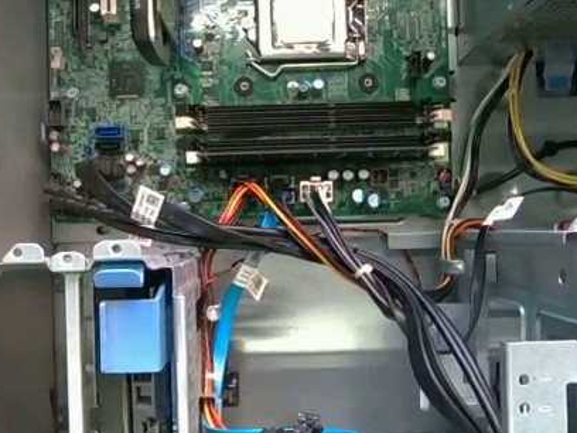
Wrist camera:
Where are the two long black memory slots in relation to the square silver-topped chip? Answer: The two long black slots are just below the square silver-topped chip in the picture.
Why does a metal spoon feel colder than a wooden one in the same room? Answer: Metal conducts heat away from your hand faster than wood does.
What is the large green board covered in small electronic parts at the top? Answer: A computer motherboard
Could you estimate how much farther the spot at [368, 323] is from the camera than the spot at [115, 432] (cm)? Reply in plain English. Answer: Roughly 16.1 centimeters.
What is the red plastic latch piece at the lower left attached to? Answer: The plastic piece there is blue, not red; it's on a metal drive cage.
